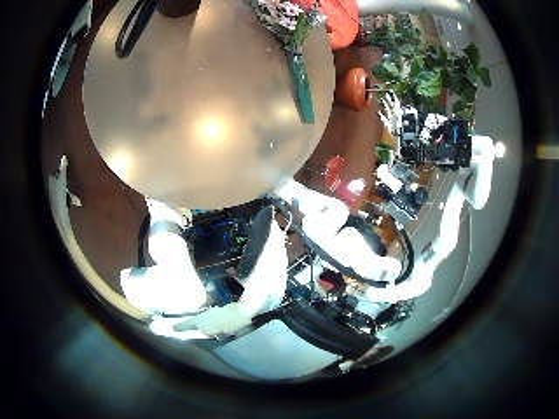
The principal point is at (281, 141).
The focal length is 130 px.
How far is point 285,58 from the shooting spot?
1.304 ft

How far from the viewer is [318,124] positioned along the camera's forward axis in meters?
0.58

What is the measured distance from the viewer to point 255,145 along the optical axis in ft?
1.28

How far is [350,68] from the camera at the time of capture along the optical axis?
2140 millimetres

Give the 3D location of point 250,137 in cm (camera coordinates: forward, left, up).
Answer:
(37.5, 8.9, 1.4)

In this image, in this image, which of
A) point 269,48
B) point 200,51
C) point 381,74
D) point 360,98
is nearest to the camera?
point 200,51

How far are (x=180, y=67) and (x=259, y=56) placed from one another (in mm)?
215

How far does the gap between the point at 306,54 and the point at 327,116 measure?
11.51 inches

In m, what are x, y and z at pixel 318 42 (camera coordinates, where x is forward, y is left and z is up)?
(0.484, -0.163, 0.438)

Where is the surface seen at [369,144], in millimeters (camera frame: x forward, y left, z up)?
(3676, -2749, -63)

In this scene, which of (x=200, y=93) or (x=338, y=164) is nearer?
(x=200, y=93)

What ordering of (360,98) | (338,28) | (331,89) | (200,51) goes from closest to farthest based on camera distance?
(200,51) → (331,89) → (338,28) → (360,98)

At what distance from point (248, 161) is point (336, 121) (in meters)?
2.02

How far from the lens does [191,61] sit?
23.3cm

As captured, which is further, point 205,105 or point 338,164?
point 338,164

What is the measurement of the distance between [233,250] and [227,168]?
29.0cm

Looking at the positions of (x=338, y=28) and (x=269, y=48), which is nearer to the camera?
(x=269, y=48)

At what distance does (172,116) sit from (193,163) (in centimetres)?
12.2

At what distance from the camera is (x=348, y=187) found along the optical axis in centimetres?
145.9

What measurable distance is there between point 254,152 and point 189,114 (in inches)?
8.16

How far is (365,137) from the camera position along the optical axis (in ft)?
10.81

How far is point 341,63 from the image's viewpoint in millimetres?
1918

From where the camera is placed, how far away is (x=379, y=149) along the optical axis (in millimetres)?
1799
